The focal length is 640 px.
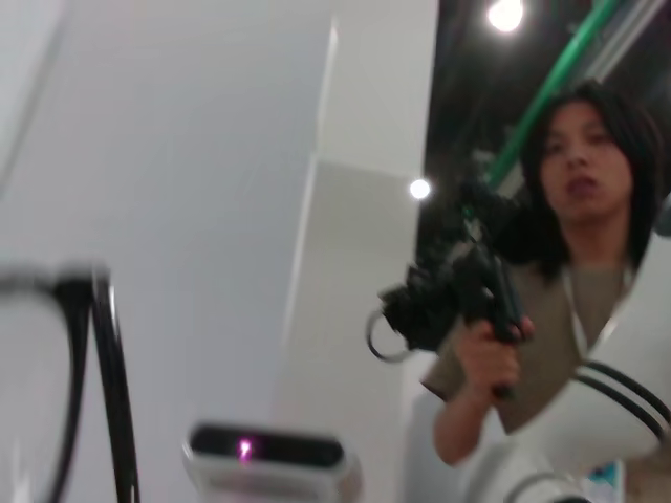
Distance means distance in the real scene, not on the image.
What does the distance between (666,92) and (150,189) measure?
97.39 inches

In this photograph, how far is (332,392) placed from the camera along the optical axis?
1729 millimetres

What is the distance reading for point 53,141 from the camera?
829 mm

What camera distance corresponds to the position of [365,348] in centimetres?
178.0

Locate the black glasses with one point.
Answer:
[113,367]

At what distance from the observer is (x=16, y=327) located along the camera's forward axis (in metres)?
0.748

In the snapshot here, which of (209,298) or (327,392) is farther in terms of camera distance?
(327,392)

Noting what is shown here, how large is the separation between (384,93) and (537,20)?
5.189 ft

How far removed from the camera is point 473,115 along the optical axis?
3.721 m

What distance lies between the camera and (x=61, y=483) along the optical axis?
27.29 inches

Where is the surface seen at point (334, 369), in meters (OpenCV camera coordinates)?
(0.018, 0.316, 1.750)

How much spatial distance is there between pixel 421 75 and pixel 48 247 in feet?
5.047

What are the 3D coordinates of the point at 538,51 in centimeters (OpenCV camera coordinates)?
(107.7, -104.2, 330.8)

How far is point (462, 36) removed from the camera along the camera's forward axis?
338.4 centimetres

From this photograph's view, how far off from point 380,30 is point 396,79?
18.3 centimetres

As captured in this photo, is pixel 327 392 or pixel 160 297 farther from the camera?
pixel 327 392

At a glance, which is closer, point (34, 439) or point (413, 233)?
point (34, 439)

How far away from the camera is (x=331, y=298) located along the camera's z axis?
1.812 m
